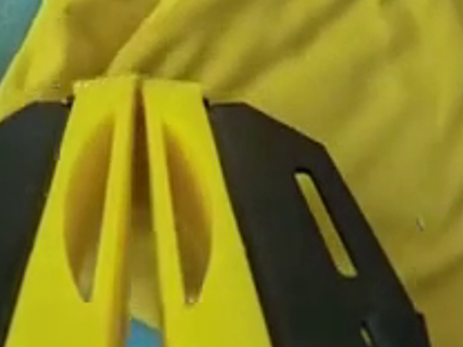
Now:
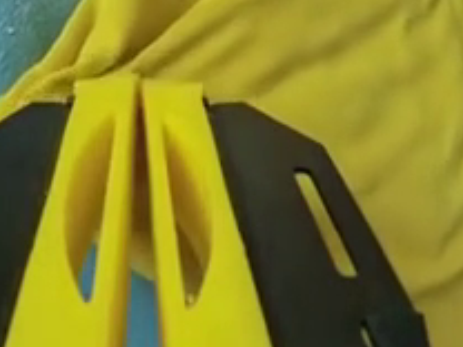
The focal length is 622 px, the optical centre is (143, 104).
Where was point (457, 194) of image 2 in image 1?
[461, 164]
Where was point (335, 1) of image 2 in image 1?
out of view
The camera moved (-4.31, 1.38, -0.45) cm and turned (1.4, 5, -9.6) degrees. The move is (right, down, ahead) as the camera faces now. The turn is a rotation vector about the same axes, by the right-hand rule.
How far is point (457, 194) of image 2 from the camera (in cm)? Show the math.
Same point in image 1: (461, 164)
Lens distortion: too large to triangulate
Estimated depth: about 32.1 cm
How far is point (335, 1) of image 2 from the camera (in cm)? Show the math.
Same point in image 1: out of view, so can't triangulate
Estimated depth: about 31.2 cm
